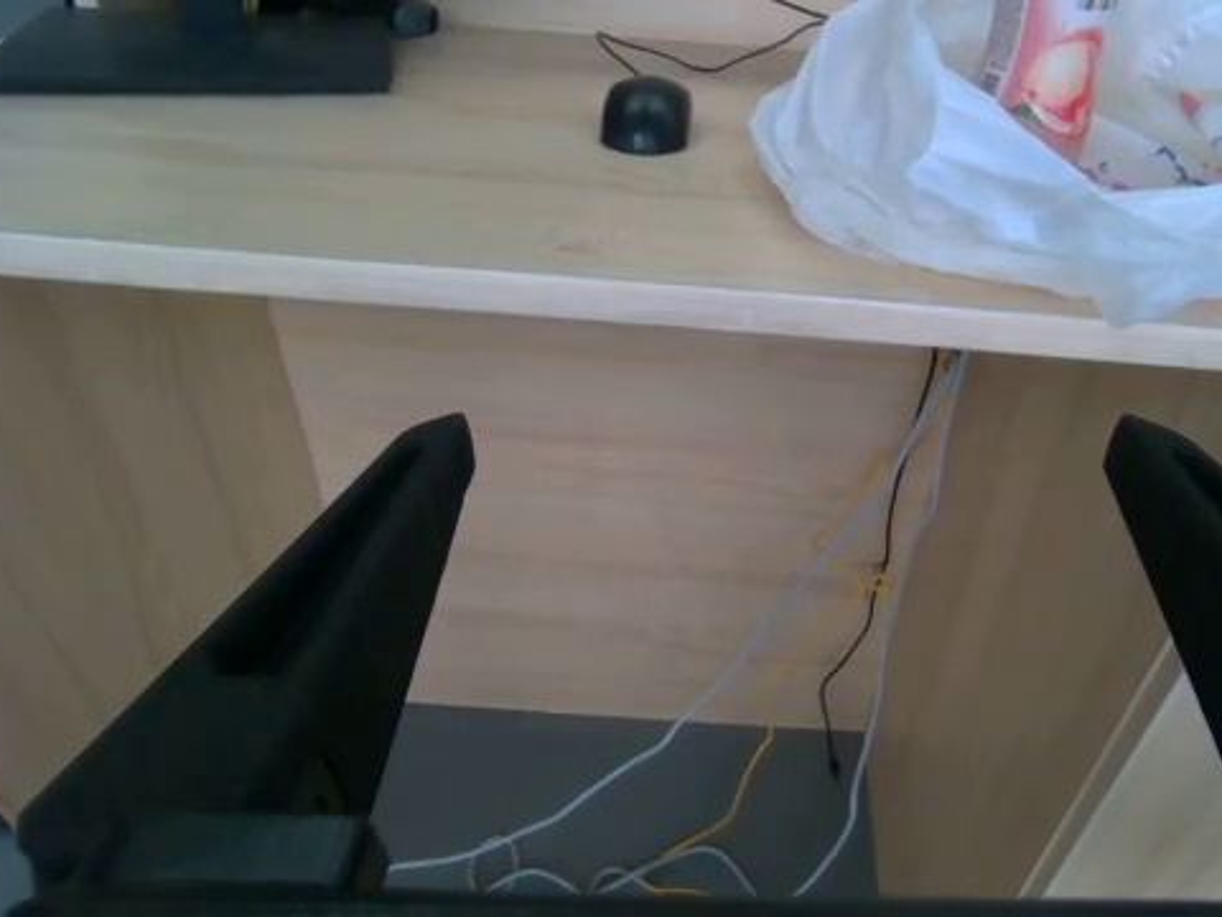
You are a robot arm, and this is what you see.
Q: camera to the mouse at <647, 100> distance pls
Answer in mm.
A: 461 mm from the camera.
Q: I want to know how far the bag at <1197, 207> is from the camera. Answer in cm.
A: The camera is 30.2 cm from the bag at <1197, 207>.
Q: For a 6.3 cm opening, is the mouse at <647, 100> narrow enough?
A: Yes
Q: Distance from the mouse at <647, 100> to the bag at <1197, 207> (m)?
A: ~0.292 m
